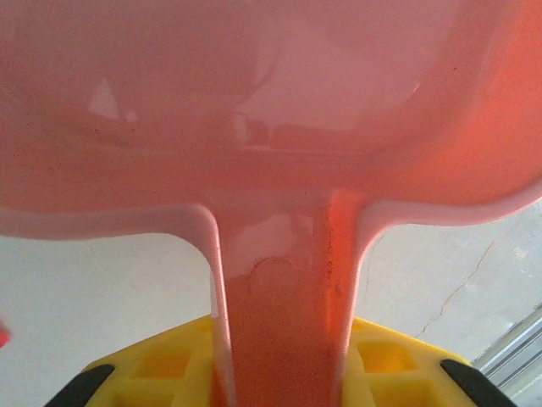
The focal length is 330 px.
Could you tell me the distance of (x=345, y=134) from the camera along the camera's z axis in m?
0.09

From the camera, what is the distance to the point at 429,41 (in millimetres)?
87

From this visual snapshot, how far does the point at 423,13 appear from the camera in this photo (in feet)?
0.28

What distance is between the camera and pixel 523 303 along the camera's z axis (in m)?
0.20

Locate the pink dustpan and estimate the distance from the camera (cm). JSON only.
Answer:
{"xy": [271, 102], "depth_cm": 8.6}

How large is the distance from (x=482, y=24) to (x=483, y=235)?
3.97 inches

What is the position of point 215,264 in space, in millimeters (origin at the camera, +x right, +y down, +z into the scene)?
(-9, 10, 56)

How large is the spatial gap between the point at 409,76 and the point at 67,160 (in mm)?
87

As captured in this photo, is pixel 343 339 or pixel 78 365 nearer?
pixel 343 339

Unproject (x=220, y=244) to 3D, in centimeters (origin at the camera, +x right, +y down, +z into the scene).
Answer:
(-0.9, 0.7, 5.8)

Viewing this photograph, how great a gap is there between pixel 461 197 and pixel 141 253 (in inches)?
3.70

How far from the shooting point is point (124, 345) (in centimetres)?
13.0

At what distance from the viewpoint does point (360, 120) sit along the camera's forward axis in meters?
0.09

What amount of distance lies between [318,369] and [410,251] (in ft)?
0.31

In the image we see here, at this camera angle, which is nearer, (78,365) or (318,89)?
(318,89)

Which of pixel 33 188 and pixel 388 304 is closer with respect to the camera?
pixel 33 188

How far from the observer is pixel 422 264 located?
151mm

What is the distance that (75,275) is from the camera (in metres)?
0.11
